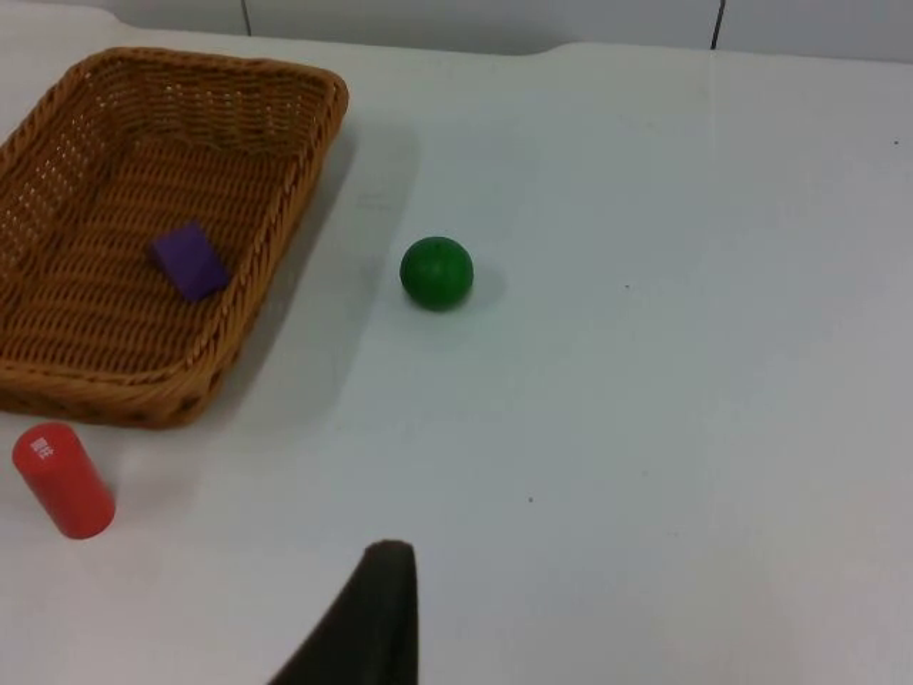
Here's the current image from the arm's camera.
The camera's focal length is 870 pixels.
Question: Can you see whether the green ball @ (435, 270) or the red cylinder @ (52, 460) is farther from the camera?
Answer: The green ball is further.

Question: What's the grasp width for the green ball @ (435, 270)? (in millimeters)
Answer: I'd put it at 44 mm.

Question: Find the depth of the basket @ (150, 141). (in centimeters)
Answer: It's roughly 64.5 cm from the lens.

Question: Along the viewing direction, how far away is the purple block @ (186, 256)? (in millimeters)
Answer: Close to 517 mm.

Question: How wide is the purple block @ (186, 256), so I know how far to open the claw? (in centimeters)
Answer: Roughly 3.0 cm.

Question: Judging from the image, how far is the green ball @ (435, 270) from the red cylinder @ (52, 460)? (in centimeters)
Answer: Around 22.9 cm, point to point.

